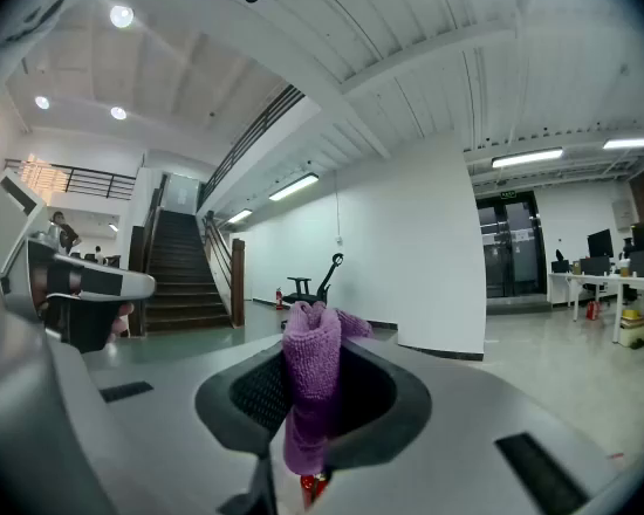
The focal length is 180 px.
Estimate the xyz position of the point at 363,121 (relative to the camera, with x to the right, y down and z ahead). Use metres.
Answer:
(0.458, -1.476, 1.593)

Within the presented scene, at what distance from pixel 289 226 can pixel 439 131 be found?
307.8cm

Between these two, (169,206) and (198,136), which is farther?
(169,206)

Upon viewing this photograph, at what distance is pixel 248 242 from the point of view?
487.7 cm

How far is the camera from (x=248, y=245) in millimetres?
4870

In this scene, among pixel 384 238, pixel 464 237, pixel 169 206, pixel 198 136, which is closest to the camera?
pixel 464 237

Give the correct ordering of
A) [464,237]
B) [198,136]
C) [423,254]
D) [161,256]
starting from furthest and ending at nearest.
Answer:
[198,136] > [161,256] > [423,254] > [464,237]

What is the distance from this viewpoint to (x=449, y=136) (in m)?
1.670

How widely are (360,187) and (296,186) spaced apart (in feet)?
3.303

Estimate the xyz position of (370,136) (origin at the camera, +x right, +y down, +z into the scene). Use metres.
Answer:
(0.568, -1.395, 1.751)

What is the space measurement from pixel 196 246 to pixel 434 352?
15.777 ft

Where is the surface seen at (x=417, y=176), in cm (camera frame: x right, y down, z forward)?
(122.6, -102.9, 197.4)

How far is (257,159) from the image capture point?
2162 mm

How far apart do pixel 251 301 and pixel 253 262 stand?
40.42 inches

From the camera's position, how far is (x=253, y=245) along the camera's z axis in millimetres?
4663

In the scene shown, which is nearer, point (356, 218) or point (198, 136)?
point (356, 218)

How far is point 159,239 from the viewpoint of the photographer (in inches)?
120.80

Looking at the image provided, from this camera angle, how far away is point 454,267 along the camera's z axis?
1691 millimetres

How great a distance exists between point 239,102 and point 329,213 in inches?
159.25

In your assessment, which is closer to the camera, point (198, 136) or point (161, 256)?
point (161, 256)

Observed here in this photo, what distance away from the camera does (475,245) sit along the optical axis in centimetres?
154.7

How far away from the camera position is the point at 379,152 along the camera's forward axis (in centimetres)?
205.1

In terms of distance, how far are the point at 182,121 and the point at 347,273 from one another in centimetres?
622.4
